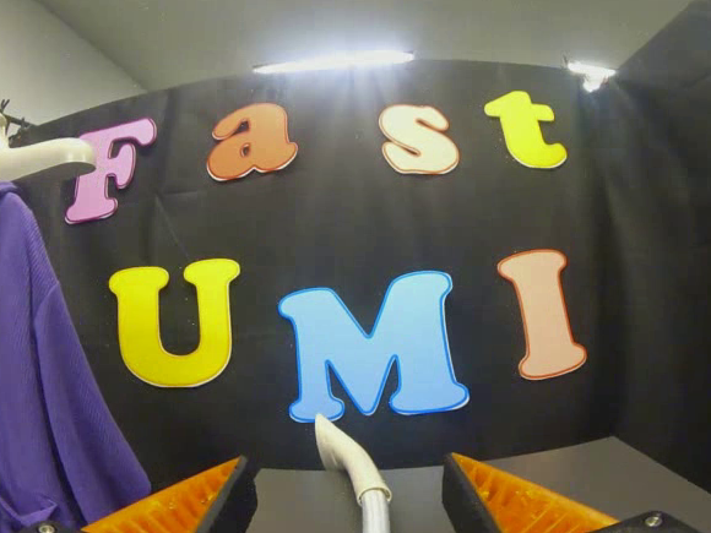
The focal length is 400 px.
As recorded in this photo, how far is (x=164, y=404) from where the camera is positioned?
2.457 feet

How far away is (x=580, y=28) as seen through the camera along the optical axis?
2.176 meters

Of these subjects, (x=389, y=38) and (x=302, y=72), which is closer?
(x=302, y=72)

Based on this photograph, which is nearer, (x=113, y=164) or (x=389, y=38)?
(x=113, y=164)

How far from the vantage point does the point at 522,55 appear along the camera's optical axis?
8.872ft

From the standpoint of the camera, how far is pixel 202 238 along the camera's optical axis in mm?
863

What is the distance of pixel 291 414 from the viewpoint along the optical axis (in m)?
0.735

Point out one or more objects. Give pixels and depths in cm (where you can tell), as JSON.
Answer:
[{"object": "grey table", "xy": [592, 483], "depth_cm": 34.8}, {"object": "white hanger", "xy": [9, 159]}]

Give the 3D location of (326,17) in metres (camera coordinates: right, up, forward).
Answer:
(-0.195, 2.085, 2.385)

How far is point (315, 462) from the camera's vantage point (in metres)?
0.702

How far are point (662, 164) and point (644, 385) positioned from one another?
52.5 cm

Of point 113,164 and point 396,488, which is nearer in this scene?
point 396,488

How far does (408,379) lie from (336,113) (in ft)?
2.385

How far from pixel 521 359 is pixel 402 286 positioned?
0.289 m

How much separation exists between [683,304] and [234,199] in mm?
1006

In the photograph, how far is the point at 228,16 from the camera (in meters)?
2.253

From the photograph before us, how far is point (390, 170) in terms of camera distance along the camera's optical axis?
0.862m

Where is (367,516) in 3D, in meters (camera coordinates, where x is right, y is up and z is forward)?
(0.012, -0.253, 0.291)
